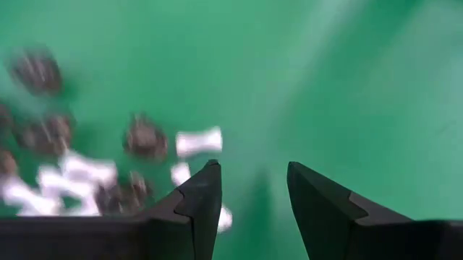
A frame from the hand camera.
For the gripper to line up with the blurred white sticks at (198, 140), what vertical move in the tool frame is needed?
Moving 0.3 centimetres up aligns it.
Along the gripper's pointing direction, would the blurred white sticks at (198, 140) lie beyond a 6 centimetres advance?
No.
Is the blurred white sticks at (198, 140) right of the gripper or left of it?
My answer: left.
